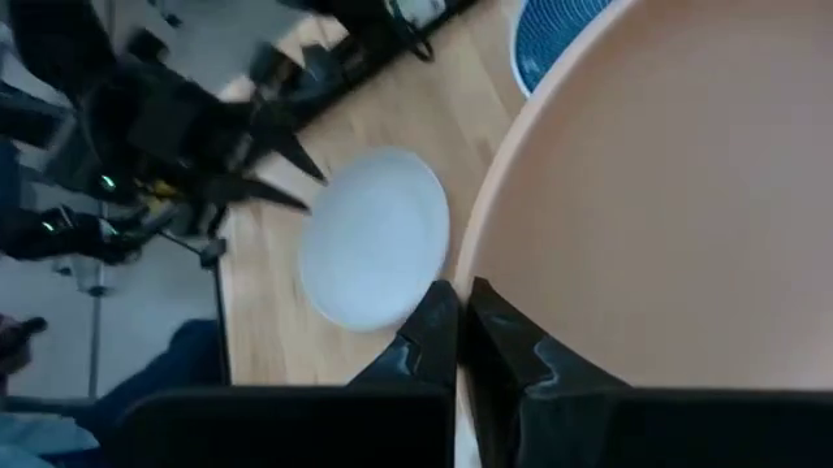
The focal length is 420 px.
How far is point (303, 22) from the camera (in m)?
0.643
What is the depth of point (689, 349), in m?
0.126
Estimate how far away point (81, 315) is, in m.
2.148
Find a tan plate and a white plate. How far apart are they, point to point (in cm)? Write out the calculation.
Tan plate: at (648, 234), depth ≈ 12.0 cm
White plate: at (374, 239), depth ≈ 48.1 cm
Offset in the image plane ≈ 11.5 cm
Depth offset = 48.1 − 12.0 = 36.1 cm
Straight-line distance = √(offset in the image plane² + depth offset²) = √(11.5² + 36.1²) = 37.9 cm
